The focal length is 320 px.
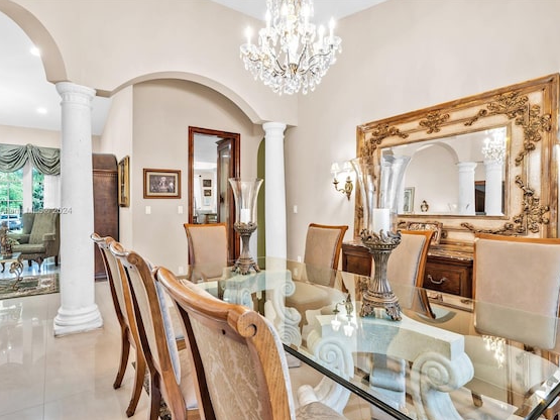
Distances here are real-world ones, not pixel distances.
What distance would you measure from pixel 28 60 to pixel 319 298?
4717 mm

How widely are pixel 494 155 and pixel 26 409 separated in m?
3.67

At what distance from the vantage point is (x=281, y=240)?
4.25m

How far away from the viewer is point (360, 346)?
3.89 ft

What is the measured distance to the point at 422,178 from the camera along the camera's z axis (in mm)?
3239

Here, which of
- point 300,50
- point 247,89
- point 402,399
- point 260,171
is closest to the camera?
point 402,399

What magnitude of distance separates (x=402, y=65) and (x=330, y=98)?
0.94m

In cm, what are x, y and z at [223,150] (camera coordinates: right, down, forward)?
(-95, -98, 530)

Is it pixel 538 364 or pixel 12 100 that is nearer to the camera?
pixel 538 364

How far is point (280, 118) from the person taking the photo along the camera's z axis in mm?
4286

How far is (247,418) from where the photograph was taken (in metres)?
0.61

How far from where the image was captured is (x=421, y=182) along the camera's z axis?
3.24 metres

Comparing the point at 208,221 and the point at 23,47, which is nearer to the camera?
the point at 23,47

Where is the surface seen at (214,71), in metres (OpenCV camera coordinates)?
(-0.76, -1.59, 3.66)

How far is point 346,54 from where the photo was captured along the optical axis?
387 centimetres

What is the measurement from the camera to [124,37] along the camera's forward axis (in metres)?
3.02

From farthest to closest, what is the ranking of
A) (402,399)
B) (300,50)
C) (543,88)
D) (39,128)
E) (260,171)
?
(39,128) > (260,171) > (300,50) > (543,88) > (402,399)

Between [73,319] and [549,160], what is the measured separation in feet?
13.1

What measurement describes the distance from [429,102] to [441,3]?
89 centimetres

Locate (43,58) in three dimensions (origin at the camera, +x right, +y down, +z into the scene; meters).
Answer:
(-2.07, -1.33, 2.72)

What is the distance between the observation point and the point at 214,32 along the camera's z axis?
12.0 ft

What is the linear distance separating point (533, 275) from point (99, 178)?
5227mm

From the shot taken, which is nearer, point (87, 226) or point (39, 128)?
point (87, 226)
